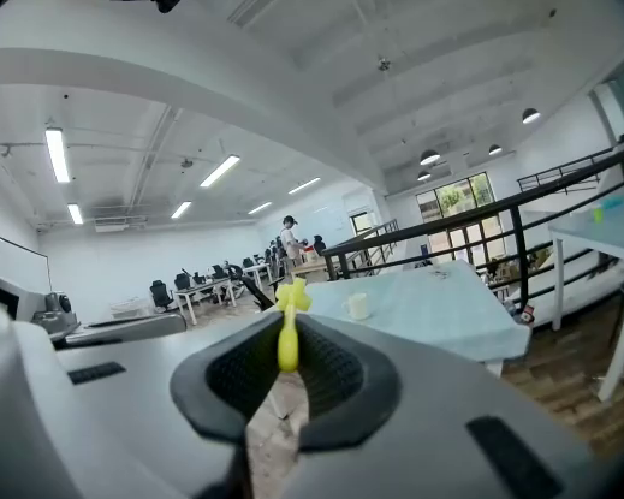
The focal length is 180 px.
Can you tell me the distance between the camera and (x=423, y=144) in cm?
518.9

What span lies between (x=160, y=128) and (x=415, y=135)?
21.326 ft

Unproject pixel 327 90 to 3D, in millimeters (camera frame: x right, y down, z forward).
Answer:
(355, -2888, 2599)

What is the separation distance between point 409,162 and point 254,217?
20.531 ft

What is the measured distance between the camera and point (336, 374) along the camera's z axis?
73mm

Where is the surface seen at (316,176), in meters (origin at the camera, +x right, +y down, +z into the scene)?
(0.190, -2.503, 5.875)

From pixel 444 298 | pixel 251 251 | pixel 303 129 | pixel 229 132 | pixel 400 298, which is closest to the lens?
pixel 444 298

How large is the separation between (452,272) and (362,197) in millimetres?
4947

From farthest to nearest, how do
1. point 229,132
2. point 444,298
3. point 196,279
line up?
point 196,279, point 229,132, point 444,298

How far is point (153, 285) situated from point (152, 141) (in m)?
4.024

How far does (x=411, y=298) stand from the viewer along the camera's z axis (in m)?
0.791

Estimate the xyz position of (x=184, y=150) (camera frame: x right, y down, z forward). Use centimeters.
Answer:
(-253.5, -193.1, 276.9)

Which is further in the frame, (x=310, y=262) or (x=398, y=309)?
(x=310, y=262)

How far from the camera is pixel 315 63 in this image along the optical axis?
5.991 feet

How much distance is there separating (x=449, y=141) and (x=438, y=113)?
181.3 cm

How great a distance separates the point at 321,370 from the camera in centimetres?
8.2

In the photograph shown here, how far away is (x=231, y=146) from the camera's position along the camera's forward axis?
10.692ft

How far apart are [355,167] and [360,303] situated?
9.595 ft

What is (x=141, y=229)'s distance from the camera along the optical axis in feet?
13.399

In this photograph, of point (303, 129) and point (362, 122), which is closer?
point (303, 129)

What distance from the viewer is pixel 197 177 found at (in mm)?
3868

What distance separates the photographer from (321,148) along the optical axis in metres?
2.005

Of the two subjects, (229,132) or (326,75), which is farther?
(229,132)
